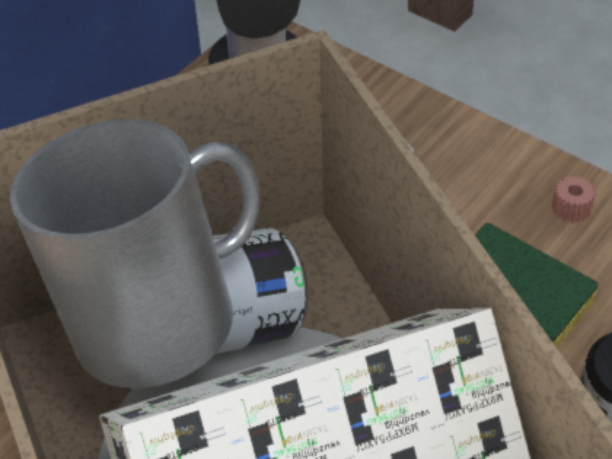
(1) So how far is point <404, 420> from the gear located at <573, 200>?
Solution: The distance separating point <404, 420> and the gear located at <573, 200> is roughly 314 mm.
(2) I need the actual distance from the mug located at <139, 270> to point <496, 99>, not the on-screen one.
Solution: From the mug located at <139, 270> to point <496, 99> it is 1759 mm.
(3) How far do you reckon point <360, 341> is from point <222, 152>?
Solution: The direct distance between point <360, 341> and point <222, 152> works out to 124 mm.
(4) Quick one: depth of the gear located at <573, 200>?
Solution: The gear located at <573, 200> has a depth from the camera of 838 mm.
